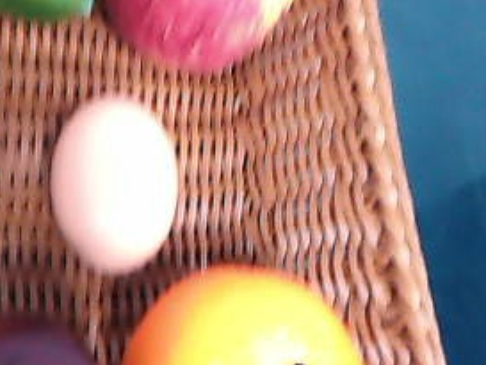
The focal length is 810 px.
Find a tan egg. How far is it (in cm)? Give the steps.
Location: (113, 161)
Opposite edges: (113, 97), (113, 273)
Apparent size = 273 − 97 = 176 px
Actual size ≈ 6.0 cm
Distance = focal length × actual size / apparent size = 810 × 6.0 / 176 = 27.6 cm
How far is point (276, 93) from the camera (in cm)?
32.4
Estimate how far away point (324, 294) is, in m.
0.296
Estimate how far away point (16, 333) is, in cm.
22.6
